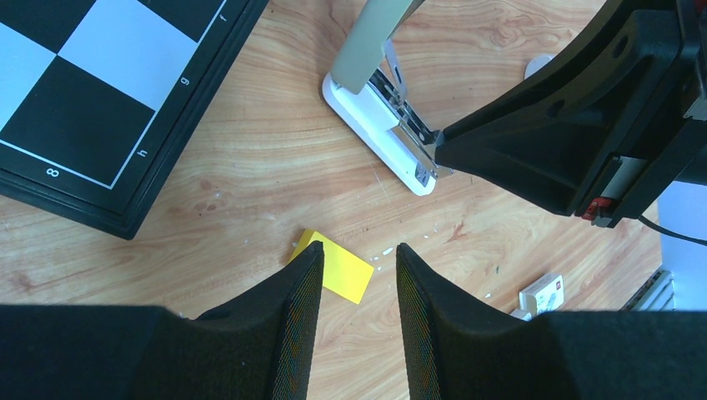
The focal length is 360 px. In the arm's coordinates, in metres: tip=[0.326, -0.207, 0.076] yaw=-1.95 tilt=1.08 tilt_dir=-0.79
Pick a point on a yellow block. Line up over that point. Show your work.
Yellow block: pixel (347, 271)
Spot straight below the gripper: (288, 242)
Error right in the image: about 0.034 m
Error up in the image: about -0.017 m
Image right, in the arm's axes = (cos(yaw), sin(yaw)) = (cos(-1.95), sin(-1.95)) = (-0.370, -0.929)
Image up, in the arm's axes = (-sin(yaw), cos(yaw)) = (0.929, -0.370)
Move = error right * image right + error up * image up = 0.034 * (-0.370, -0.929) + (-0.017) * (0.929, -0.370) = (-0.028, -0.025) m
Goal = tip + move = (0.326, -0.207) + (-0.028, -0.025) = (0.298, -0.232) m
Length of the move = sqrt((-0.028)^2 + (-0.025)^2) = 0.038 m
Lined up already (within 0.02 m)? 0.038 >= 0.02, so no
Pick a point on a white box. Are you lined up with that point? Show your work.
White box: pixel (541, 297)
Spot straight below the gripper: (288, 242)
Error right in the image: about 0.253 m
Error up in the image: about -0.054 m
Image right, in the arm's axes = (cos(yaw), sin(yaw)) = (cos(-1.95), sin(-1.95)) = (-0.370, -0.929)
Image up, in the arm's axes = (-sin(yaw), cos(yaw)) = (0.929, -0.370)
Move = error right * image right + error up * image up = 0.253 * (-0.370, -0.929) + (-0.054) * (0.929, -0.370) = (-0.144, -0.215) m
Goal = tip + move = (0.326, -0.207) + (-0.144, -0.215) = (0.182, -0.422) m
Length of the move = sqrt((-0.144)^2 + (-0.215)^2) = 0.259 m
Lined up (within 0.02 m)? 0.259 >= 0.02, so no
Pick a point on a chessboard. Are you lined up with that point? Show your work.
Chessboard: pixel (113, 66)
Spot straight below the gripper: (288, 242)
Error right in the image: about -0.087 m
Error up in the image: about 0.070 m
Image right, in the arm's axes = (cos(yaw), sin(yaw)) = (cos(-1.95), sin(-1.95)) = (-0.370, -0.929)
Image up, in the arm's axes = (-sin(yaw), cos(yaw)) = (0.929, -0.370)
Move = error right * image right + error up * image up = -0.087 * (-0.370, -0.929) + 0.070 * (0.929, -0.370) = (0.097, 0.055) m
Goal = tip + move = (0.326, -0.207) + (0.097, 0.055) = (0.423, -0.152) m
Length of the move = sqrt(0.097^2 + 0.055^2) = 0.112 m
Lined up (within 0.02 m)? 0.112 >= 0.02, so no
